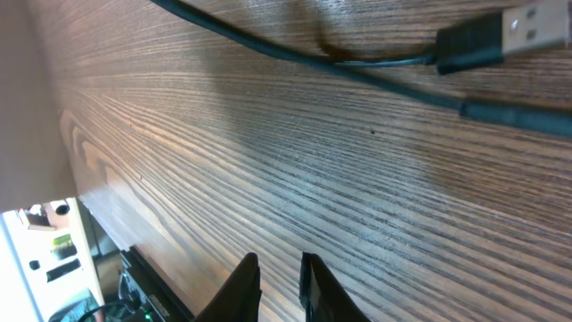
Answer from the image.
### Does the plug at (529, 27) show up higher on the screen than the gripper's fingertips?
yes

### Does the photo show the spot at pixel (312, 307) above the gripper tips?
no

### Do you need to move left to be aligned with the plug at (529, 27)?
no

